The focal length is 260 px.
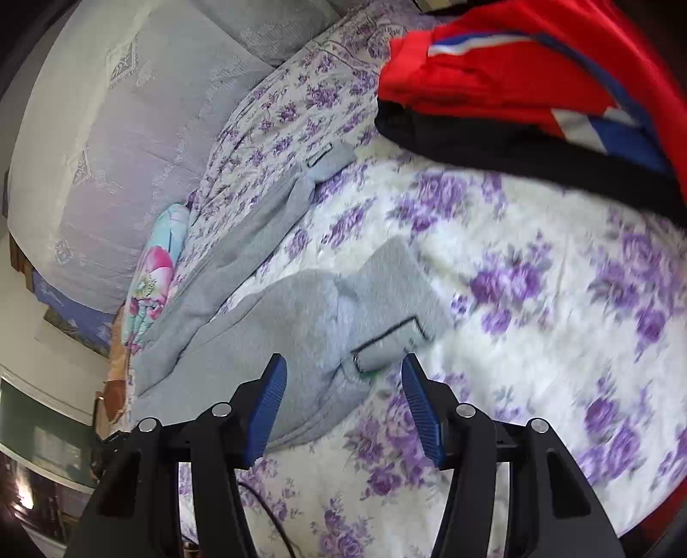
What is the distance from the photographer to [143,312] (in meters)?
0.631

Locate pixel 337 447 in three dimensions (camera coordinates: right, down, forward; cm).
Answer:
(-0.5, 9.8, 14.8)

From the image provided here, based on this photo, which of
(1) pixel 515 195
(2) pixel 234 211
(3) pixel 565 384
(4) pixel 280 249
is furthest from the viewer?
(2) pixel 234 211

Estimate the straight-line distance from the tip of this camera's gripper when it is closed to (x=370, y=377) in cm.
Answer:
3.3

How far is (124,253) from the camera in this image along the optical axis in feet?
2.883

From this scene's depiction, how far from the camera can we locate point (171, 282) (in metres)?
0.678

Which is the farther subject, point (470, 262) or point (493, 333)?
point (470, 262)

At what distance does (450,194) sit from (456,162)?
1.31 inches

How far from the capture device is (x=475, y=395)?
0.359 ft

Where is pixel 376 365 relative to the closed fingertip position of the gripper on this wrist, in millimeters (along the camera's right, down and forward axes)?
(17, 6, 21)

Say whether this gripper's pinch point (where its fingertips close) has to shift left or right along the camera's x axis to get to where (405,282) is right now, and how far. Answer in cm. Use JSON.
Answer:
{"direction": "right", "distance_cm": 3.6}

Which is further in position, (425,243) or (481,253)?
(425,243)

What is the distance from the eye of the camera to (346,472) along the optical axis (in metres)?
0.135

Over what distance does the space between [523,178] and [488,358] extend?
0.120 metres

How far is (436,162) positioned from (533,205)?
0.329 feet

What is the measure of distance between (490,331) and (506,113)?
0.167 m

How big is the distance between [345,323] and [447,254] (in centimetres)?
7.7

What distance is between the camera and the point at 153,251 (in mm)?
669

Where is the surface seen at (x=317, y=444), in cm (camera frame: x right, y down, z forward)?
(-1.9, 10.2, 15.9)

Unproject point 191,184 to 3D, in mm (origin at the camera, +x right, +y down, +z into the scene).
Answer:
(-561, -395, 788)

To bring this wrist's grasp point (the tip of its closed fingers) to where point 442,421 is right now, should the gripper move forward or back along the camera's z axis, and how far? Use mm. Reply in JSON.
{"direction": "back", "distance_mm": 58}

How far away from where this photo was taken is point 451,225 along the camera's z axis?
0.531 feet

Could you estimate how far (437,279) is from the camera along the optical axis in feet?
0.502

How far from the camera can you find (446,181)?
17.9 centimetres

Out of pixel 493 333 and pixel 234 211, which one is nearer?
pixel 493 333

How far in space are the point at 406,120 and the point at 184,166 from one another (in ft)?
2.769

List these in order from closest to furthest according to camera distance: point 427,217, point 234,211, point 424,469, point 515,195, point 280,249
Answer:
point 424,469
point 515,195
point 427,217
point 280,249
point 234,211
